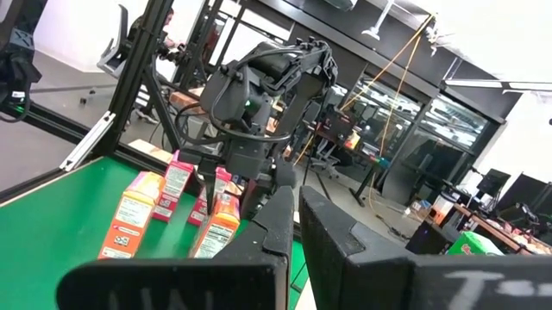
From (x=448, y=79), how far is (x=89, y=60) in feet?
16.325

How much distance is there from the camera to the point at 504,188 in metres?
3.511

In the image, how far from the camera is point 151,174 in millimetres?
412

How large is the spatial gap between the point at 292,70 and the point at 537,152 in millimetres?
4683

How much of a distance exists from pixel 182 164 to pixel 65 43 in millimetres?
3954

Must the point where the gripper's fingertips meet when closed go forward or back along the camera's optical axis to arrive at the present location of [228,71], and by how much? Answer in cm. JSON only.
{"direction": "forward", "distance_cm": 24.8}

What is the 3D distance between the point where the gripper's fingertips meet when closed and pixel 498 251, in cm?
34.3

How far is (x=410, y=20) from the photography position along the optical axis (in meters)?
3.992

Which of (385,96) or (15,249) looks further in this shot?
(385,96)

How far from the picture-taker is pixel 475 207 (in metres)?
3.478

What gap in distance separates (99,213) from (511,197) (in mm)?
4181

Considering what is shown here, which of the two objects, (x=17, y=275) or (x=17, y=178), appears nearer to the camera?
(x=17, y=275)

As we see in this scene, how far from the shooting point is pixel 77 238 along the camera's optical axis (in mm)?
403

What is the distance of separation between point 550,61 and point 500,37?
1.931 ft

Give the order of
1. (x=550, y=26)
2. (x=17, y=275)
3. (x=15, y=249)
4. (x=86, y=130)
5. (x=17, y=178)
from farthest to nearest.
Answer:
(x=550, y=26)
(x=86, y=130)
(x=17, y=178)
(x=15, y=249)
(x=17, y=275)

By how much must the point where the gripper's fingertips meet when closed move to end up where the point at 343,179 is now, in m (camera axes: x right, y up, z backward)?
(1.185, -0.425, -4.673)

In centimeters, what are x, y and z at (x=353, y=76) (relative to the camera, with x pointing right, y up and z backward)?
(119.0, 115.6, -418.2)

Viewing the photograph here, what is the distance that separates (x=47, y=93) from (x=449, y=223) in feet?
15.178

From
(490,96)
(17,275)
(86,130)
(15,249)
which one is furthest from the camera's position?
(490,96)

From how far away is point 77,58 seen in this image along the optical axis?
135.34 inches

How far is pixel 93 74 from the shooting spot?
12.248 ft

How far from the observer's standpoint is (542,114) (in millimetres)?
3873

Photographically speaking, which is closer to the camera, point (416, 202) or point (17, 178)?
point (17, 178)

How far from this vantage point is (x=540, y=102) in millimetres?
4005

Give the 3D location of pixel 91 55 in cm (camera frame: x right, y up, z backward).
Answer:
(-225.1, 121.6, -344.5)

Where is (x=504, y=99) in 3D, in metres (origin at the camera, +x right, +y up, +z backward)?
(3.536, 0.829, -4.252)

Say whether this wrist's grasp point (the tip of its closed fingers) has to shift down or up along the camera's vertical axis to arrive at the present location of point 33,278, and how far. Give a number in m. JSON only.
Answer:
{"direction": "down", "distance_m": 0.128}
